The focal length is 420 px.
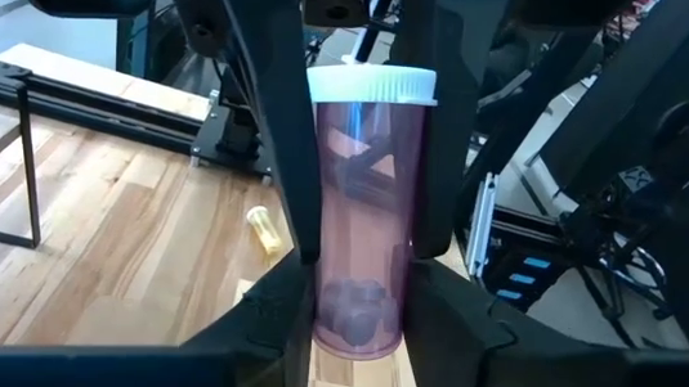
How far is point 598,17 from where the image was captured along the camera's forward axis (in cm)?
11.5

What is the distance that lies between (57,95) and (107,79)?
10.5 centimetres

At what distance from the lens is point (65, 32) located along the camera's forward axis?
236.6 centimetres

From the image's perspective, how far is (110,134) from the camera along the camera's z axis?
0.57 meters

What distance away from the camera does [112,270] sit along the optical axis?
0.41 meters

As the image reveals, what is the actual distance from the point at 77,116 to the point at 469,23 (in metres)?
0.62

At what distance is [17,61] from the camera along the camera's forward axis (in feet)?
2.03

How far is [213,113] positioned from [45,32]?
2372mm

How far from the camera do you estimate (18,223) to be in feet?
1.35

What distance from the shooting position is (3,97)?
52.4 centimetres

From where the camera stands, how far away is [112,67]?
7.379 ft

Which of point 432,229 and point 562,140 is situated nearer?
point 432,229

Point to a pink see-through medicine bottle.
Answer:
(358, 179)

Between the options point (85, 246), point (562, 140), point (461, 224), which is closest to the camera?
point (85, 246)

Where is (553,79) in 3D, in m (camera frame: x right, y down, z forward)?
(0.262, -0.144, 0.534)

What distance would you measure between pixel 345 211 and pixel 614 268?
2.57 metres

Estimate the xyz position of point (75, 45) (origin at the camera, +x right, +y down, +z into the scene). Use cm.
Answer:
(-154.3, -84.9, 229.3)

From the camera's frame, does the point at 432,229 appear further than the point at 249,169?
No
